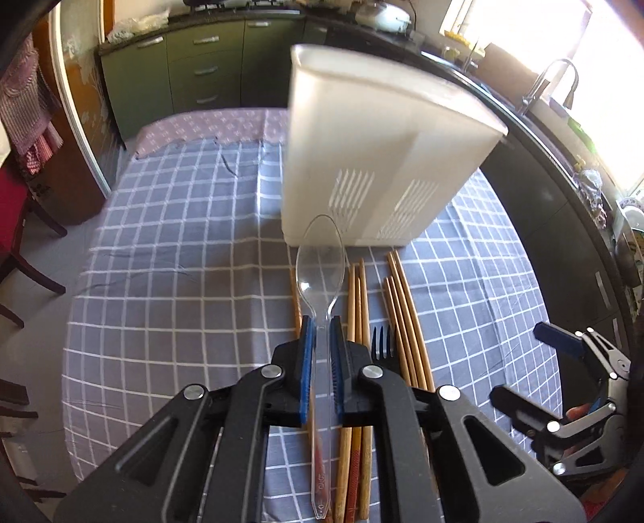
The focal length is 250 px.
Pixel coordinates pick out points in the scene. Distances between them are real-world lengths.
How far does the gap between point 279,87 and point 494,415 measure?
1.99m

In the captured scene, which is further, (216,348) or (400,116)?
(216,348)

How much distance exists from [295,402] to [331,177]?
12.9cm

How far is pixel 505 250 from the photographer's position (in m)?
0.29

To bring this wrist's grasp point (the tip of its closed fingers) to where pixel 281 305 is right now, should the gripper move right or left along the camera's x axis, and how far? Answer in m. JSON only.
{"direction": "left", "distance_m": 0.032}

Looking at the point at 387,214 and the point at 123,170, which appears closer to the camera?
the point at 387,214

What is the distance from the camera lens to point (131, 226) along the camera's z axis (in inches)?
8.07

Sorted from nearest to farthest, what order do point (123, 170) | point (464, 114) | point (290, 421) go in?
point (290, 421) < point (464, 114) < point (123, 170)

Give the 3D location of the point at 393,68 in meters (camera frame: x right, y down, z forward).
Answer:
(0.052, -0.137, 0.128)

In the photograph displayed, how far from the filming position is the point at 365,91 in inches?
3.75

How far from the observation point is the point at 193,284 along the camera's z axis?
0.19 m

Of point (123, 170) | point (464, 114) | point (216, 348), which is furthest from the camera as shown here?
point (123, 170)

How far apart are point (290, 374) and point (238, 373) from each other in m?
0.11

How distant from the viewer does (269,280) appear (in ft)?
0.68

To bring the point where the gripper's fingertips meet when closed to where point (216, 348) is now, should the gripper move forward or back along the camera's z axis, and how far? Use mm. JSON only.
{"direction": "forward", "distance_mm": 42}

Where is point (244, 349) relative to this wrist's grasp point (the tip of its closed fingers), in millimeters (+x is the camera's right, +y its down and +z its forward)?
(-58, 31, 47)

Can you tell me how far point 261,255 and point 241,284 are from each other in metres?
0.03

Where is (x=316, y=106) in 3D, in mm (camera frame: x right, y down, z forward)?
(-2, -76, 103)

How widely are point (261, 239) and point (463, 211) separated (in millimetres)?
280

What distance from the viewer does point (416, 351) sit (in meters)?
0.20

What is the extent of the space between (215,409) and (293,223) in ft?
0.50

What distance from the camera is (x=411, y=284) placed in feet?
0.76

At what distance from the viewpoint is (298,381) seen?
2.98 inches

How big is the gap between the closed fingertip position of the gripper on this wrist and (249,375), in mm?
60

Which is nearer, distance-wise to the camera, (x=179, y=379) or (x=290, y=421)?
(x=290, y=421)

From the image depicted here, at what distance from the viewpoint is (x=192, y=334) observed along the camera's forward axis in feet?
0.57

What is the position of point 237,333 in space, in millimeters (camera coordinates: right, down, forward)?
(-65, 55, 181)
